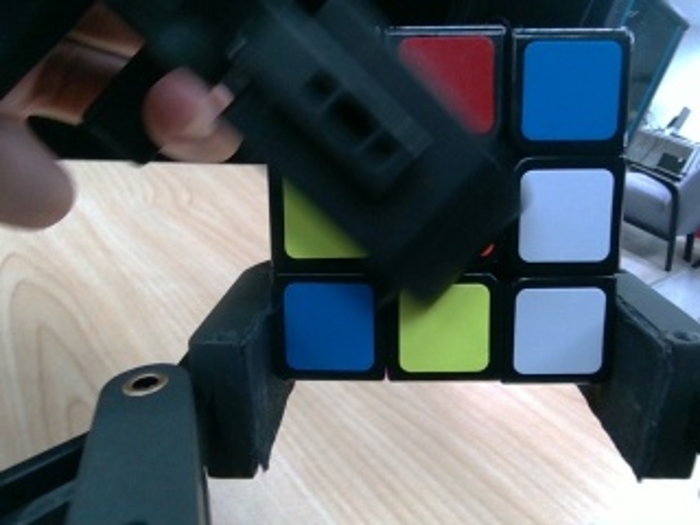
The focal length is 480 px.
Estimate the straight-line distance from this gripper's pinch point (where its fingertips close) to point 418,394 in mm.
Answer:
139

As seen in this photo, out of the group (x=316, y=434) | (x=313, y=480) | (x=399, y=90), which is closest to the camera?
(x=399, y=90)

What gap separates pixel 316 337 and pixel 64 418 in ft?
0.49

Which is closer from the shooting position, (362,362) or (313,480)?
(362,362)

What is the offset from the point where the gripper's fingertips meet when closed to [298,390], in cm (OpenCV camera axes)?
(-4.2, 5.2, 10.8)

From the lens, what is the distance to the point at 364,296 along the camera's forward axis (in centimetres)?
7.5

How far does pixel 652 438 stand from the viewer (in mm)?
67

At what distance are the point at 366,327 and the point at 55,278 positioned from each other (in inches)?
9.17

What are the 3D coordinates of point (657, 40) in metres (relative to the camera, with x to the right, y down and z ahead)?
(1.062, -0.769, 1.544)

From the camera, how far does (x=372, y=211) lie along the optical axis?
0.214 ft

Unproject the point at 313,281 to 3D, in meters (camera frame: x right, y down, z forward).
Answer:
(-0.006, 0.003, 0.076)

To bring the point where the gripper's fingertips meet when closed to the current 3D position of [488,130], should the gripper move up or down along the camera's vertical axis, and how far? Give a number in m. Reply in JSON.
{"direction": "up", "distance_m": 0.026}

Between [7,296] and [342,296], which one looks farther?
[7,296]

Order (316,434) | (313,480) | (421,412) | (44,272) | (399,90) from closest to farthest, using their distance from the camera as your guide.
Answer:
1. (399,90)
2. (313,480)
3. (316,434)
4. (421,412)
5. (44,272)

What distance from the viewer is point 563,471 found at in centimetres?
20.9

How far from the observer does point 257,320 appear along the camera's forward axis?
74 mm

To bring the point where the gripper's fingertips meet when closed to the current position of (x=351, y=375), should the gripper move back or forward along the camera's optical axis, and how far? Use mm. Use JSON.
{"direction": "back", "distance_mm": 33}

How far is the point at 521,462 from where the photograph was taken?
0.21 m

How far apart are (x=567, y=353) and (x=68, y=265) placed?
26.6 cm

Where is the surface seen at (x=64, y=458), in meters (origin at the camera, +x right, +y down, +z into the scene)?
(-0.037, 0.025, 0.065)

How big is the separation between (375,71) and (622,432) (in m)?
0.07

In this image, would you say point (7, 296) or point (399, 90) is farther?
point (7, 296)

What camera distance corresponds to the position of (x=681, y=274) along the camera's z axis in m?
2.78

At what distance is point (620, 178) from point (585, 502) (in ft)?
0.59

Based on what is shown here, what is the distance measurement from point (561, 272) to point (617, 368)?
0.02m

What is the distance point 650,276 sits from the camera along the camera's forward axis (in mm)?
2598

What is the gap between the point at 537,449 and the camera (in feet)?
0.71
